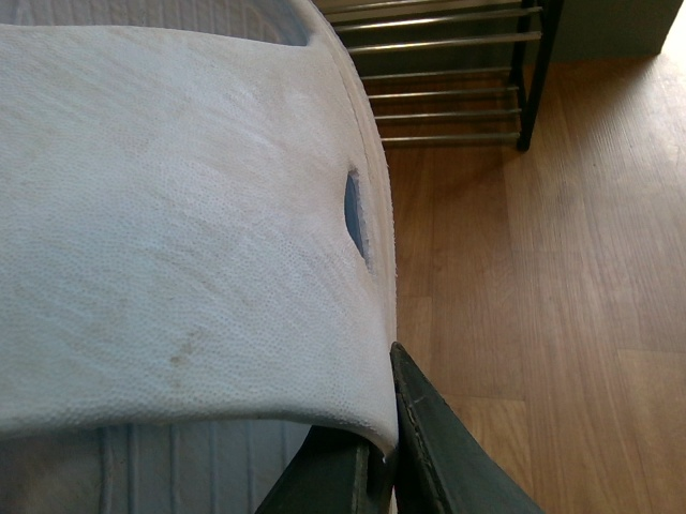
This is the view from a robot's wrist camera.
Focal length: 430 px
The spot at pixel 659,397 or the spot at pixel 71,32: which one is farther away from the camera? spot at pixel 659,397
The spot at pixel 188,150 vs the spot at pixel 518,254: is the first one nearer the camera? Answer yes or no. yes
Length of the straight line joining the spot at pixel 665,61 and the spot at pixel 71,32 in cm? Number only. 96.1
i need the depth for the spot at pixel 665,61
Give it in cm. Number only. 74.3
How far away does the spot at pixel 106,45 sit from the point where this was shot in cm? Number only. 7.0
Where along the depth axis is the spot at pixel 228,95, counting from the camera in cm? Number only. 7.1
